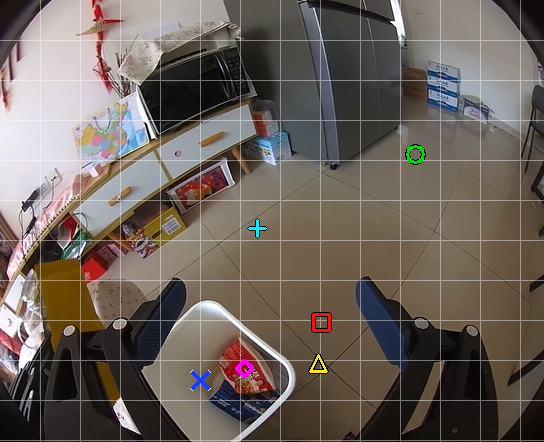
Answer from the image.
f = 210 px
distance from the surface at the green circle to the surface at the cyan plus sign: 97.6 cm
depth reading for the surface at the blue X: 37.8 cm
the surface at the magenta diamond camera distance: 39.1 cm
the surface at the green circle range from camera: 94.8 cm
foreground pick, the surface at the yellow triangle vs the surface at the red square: The surface at the yellow triangle
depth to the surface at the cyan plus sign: 83.1 cm
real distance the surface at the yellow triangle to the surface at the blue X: 29.8 cm
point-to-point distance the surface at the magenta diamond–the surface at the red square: 24.3 cm
